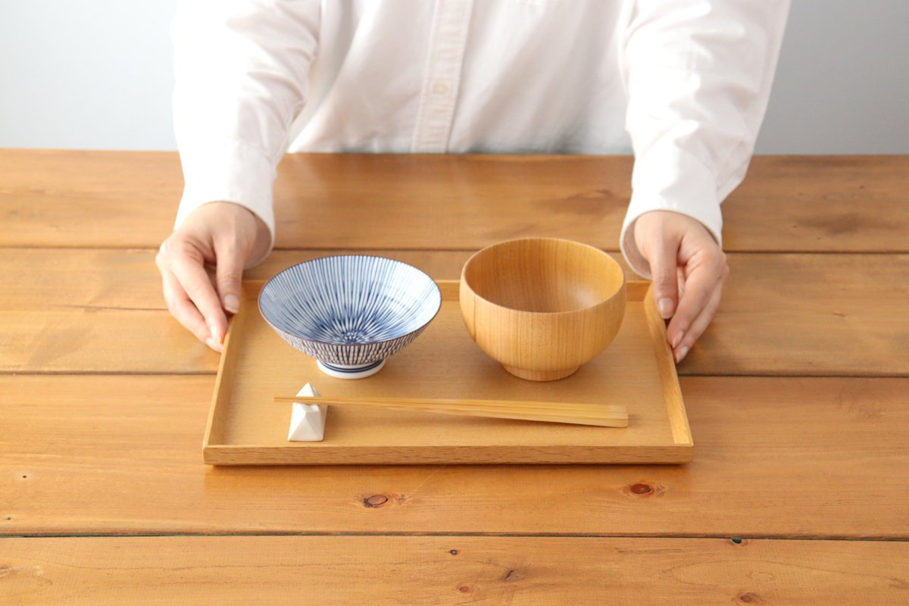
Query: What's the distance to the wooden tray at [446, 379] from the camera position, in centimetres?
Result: Its depth is about 93.2 cm.
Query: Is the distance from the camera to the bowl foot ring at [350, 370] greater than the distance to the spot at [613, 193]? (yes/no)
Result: no
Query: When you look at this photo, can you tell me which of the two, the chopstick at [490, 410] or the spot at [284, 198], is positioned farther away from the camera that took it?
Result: The spot at [284, 198] is further.
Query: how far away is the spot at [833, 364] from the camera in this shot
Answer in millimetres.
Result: That's 968 mm.
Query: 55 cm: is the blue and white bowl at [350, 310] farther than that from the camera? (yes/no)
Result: yes
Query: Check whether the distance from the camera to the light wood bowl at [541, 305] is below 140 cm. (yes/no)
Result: yes
